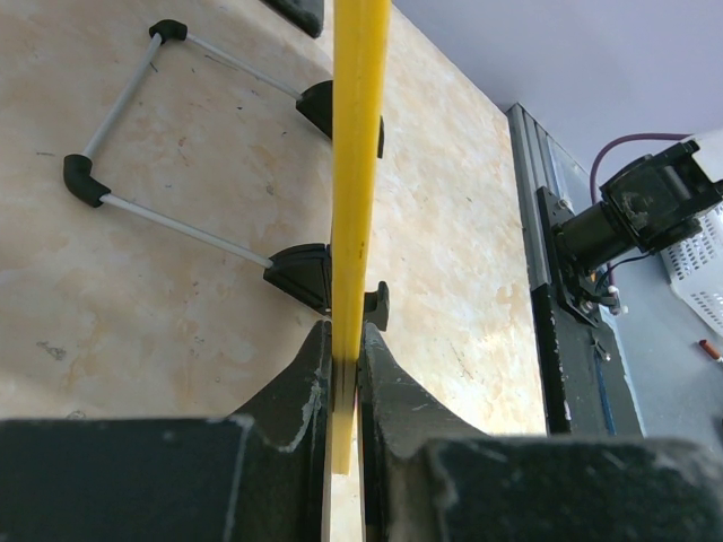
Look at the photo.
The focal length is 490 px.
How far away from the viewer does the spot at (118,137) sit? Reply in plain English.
The z-distance from the camera to the spot at (118,137) is 23.6 cm.
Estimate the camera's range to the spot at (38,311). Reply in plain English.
Seen from the camera, the spot at (38,311) lies at a depth of 17.5 cm.
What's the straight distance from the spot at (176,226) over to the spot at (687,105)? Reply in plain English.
The direct distance between the spot at (176,226) and the spot at (687,105) works out to 79.9 cm.
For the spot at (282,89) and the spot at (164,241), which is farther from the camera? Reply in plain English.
Between the spot at (282,89) and the spot at (164,241), the more distant from the lens is the spot at (282,89).
